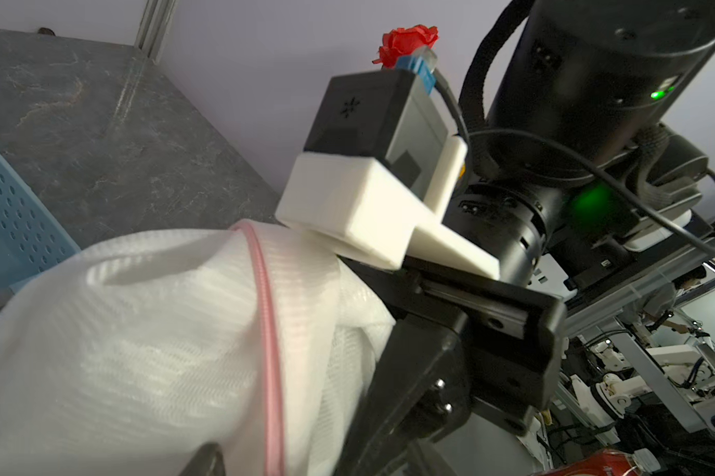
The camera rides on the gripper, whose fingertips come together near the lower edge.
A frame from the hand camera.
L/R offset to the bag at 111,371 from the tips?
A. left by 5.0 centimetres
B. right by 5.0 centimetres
A.
